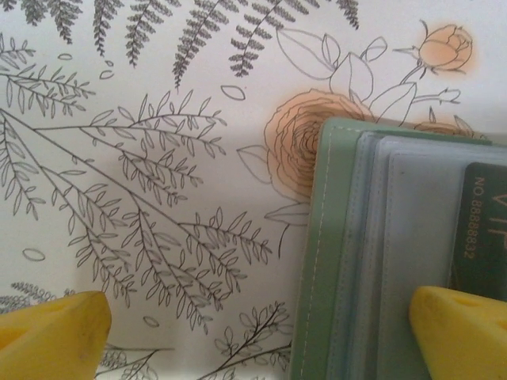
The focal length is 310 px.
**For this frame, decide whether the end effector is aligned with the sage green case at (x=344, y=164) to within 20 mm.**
No

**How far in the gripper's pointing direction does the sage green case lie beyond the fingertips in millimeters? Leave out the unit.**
23

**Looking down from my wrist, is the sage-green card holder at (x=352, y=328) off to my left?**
No

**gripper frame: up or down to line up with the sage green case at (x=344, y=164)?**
up

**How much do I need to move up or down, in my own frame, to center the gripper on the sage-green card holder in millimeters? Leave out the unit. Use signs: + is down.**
8

